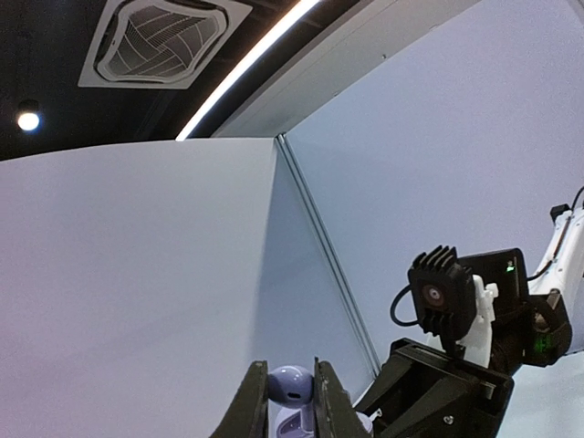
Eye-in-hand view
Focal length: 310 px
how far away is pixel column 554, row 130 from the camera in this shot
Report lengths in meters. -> 0.538 meters
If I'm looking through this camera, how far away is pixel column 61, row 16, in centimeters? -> 119.7 centimeters
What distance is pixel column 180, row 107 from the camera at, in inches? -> 111.3 inches
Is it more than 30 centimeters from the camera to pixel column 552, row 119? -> Yes
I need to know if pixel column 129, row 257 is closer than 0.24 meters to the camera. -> No
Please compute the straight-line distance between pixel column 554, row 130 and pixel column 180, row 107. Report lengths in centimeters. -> 298.8 centimeters
